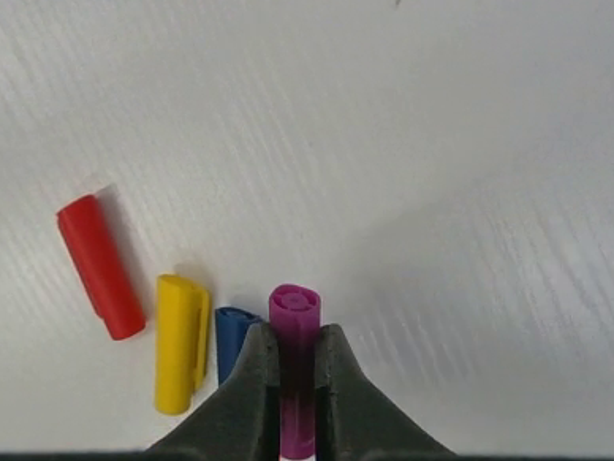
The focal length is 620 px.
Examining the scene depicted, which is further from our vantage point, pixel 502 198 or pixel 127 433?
pixel 127 433

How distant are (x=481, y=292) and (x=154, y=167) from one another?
0.10 m

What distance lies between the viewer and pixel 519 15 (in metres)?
0.16

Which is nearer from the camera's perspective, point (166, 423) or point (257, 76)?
point (257, 76)

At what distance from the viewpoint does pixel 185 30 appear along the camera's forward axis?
16.8 cm

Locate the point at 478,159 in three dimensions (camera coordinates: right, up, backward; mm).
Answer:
(46, 19, -168)

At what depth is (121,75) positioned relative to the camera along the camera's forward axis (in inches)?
6.74

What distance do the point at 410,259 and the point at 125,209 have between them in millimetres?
82

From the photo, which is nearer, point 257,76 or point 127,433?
point 257,76

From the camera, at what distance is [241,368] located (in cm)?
11.3

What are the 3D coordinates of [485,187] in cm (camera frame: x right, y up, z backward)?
(4.8, 1.1, -16.9)

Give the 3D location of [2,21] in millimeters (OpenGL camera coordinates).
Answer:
(-83, 57, -171)

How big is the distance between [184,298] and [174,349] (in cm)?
1.6

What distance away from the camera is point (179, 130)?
173 millimetres

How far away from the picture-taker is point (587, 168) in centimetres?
16.7

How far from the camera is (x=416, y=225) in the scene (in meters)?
0.17

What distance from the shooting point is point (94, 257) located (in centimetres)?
17.3

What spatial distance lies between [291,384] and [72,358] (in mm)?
92

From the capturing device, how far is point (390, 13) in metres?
0.16

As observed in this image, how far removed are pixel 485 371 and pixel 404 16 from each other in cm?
10.1

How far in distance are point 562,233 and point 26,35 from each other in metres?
0.16
